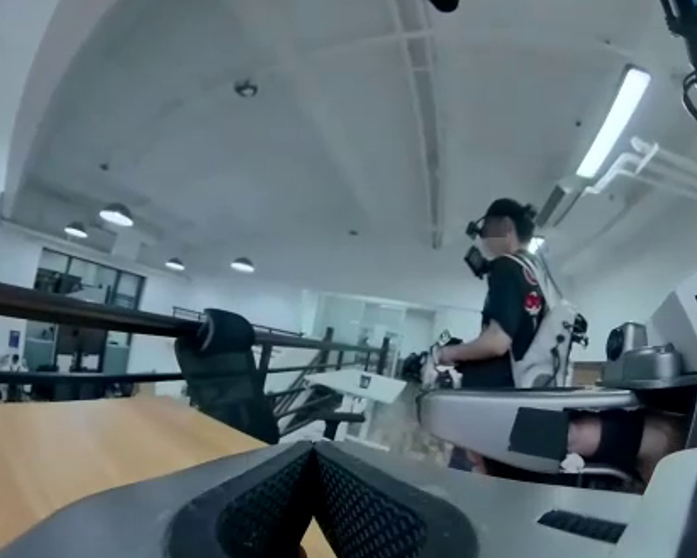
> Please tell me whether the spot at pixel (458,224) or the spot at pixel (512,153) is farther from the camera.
spot at pixel (458,224)
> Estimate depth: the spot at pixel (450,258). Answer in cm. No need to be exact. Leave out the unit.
530
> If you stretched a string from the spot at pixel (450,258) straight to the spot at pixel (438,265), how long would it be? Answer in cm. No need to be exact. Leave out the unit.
30
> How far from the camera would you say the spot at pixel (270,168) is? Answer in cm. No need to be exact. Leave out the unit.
357
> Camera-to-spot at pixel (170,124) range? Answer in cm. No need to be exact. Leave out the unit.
257
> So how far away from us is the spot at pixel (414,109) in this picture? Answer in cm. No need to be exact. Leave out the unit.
244
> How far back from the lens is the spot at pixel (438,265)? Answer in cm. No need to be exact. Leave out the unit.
529
